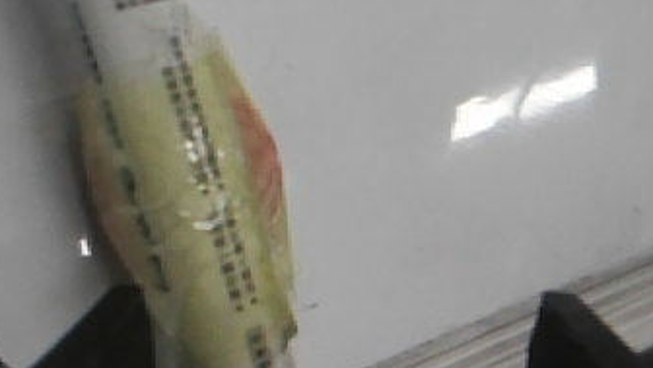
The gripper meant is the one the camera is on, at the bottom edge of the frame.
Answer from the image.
In the photo, the marker at (x=183, y=162) is found to the left of the gripper.
